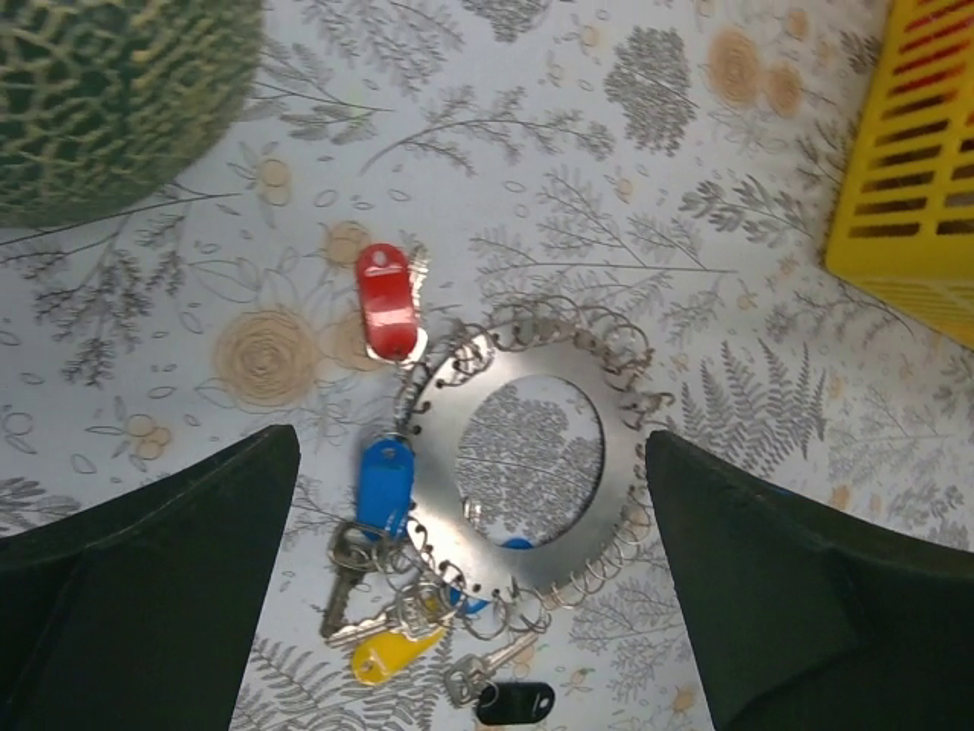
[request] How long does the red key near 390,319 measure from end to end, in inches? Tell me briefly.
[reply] The actual length of the red key near 390,319 is close to 1.9 inches.
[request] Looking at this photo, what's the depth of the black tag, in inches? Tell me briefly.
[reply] The depth of the black tag is 11.9 inches.
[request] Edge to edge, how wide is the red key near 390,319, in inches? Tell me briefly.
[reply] Edge to edge, the red key near 390,319 spans 0.8 inches.
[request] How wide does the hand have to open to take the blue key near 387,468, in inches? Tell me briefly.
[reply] Side to side, the width of the blue key near 387,468 is about 0.9 inches.
